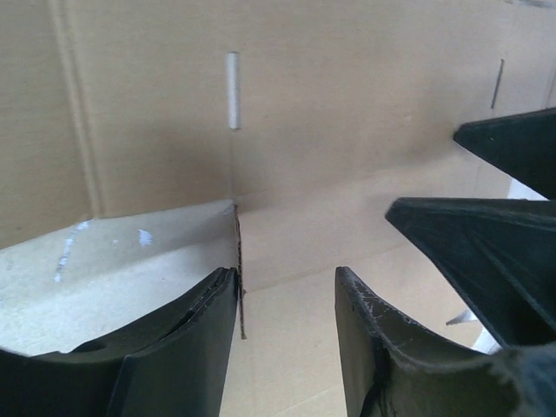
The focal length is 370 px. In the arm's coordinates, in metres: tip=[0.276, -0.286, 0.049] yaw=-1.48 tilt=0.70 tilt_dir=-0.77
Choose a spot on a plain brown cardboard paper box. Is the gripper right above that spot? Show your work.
Plain brown cardboard paper box: at (82, 134)
Spot straight below the gripper: (246, 240)
Error right in the image ~ -0.057 m
Error up in the image ~ 0.055 m
Image right, in the arm's axes = (cos(yaw), sin(yaw)) = (cos(-1.48), sin(-1.48)) = (0.091, -0.996)
Image up, in the arm's axes = (-sin(yaw), cos(yaw)) = (0.996, 0.091)
Move = error right * image right + error up * image up = -0.057 * (0.091, -0.996) + 0.055 * (0.996, 0.091) = (0.050, 0.062) m
New position = tip + move = (0.276, -0.286) + (0.050, 0.062) = (0.326, -0.224) m
Length of the move = sqrt(0.050**2 + 0.062**2) = 0.080 m
Lined up (within 0.02 m)? 0.080 >= 0.02, so no
